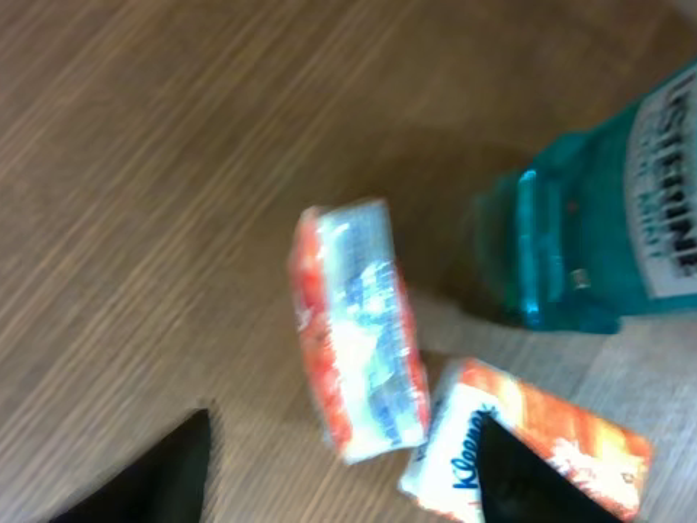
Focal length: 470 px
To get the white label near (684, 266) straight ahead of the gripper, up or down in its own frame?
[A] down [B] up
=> [B]
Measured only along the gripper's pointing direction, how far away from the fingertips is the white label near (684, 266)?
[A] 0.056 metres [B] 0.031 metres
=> [B]
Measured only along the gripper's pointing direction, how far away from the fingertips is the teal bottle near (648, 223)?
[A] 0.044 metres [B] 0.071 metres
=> [A]
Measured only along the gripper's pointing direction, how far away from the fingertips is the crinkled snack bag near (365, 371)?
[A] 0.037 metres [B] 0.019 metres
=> [A]
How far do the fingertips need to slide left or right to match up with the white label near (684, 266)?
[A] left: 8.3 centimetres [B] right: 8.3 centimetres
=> [B]
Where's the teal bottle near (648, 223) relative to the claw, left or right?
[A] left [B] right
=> [B]
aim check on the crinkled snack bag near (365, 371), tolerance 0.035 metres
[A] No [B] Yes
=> [B]
